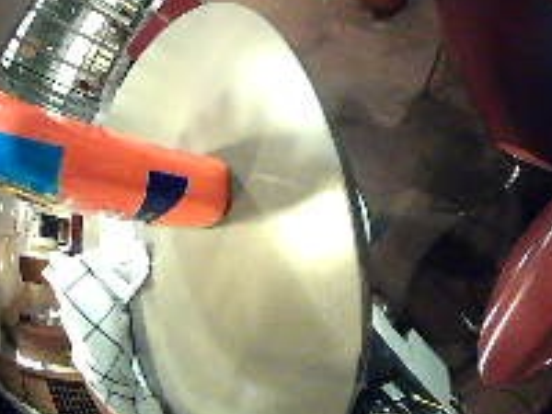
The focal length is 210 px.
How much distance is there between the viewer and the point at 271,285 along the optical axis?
0.120 m

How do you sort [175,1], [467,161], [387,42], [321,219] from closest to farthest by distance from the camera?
1. [321,219]
2. [175,1]
3. [467,161]
4. [387,42]

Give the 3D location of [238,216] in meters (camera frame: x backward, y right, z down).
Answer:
(-0.137, -0.024, 0.007)

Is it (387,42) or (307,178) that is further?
(387,42)

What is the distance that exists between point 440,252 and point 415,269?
0.113 m

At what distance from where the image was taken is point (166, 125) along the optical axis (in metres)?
0.215

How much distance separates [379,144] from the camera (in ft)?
2.687

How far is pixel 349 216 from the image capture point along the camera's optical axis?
95 millimetres

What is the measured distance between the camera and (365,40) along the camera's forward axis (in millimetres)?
814

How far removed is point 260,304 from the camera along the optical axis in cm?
12.4

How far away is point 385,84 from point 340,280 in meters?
1.029

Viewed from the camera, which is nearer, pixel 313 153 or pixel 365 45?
pixel 313 153

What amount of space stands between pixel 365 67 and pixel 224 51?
999 mm

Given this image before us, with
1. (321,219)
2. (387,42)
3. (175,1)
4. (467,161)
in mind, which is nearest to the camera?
(321,219)

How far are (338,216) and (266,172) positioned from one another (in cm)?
5.1

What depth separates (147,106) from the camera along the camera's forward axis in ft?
0.893

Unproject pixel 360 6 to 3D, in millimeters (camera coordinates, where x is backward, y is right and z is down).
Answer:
(-803, 529, -1166)

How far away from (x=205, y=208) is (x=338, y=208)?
0.075 metres

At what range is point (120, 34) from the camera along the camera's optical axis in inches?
114.08

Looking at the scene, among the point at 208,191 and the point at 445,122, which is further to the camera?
the point at 445,122

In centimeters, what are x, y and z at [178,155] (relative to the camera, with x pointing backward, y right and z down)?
(-10.6, -5.4, -2.6)

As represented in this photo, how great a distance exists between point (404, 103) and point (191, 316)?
1008 millimetres

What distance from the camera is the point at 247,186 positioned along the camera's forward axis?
133mm
